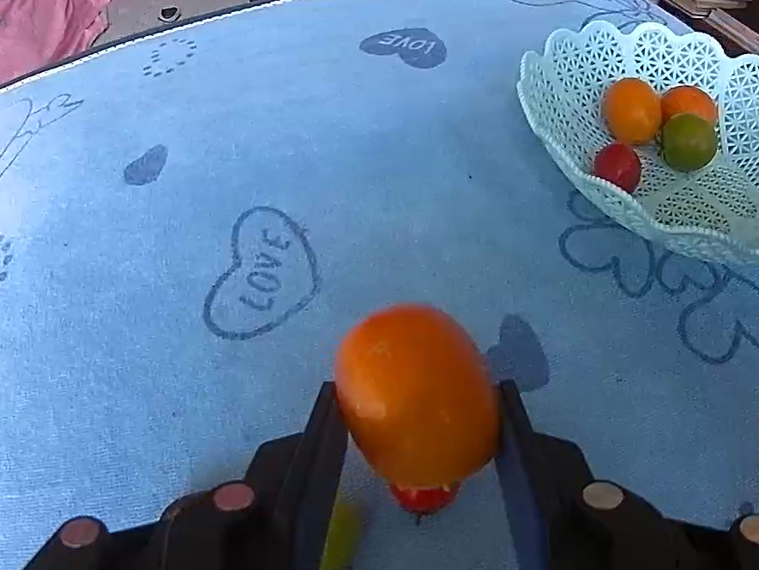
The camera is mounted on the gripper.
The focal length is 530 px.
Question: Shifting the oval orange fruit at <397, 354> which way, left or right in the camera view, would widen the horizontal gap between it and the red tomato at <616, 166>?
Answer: Left.

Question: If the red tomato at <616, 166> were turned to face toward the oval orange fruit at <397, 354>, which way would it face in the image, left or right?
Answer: Left.

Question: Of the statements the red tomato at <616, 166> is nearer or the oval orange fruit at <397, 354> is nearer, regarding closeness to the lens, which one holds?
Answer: The oval orange fruit is nearer.

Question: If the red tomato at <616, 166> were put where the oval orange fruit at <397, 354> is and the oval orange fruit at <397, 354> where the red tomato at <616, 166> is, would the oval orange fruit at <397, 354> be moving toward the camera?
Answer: No.

